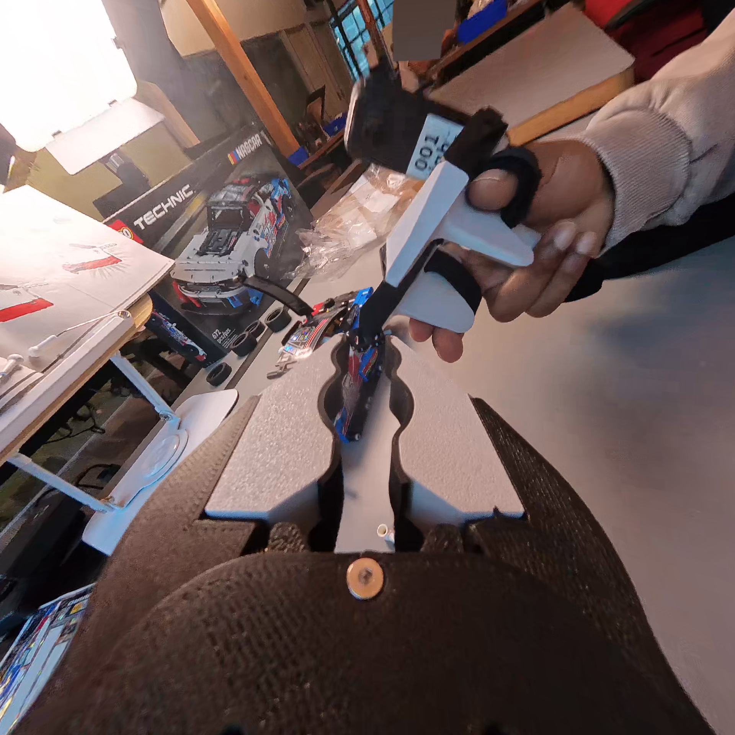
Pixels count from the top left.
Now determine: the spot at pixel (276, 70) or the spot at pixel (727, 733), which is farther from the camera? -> the spot at pixel (276, 70)
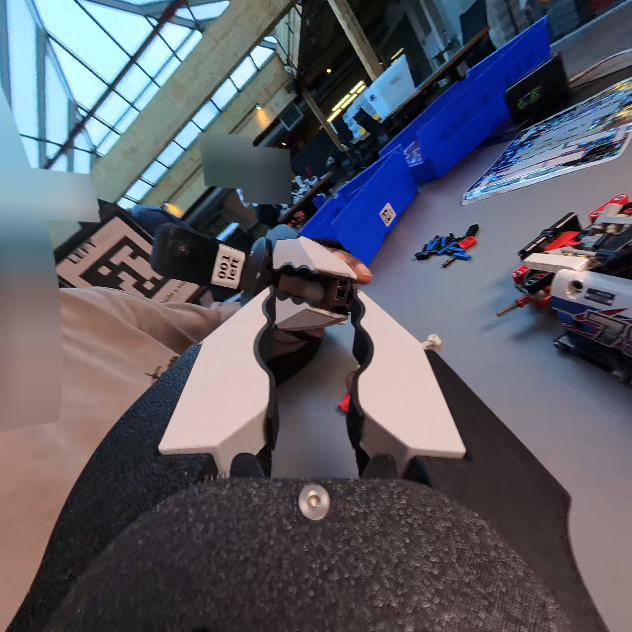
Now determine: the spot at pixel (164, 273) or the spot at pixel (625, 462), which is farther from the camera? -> the spot at pixel (164, 273)
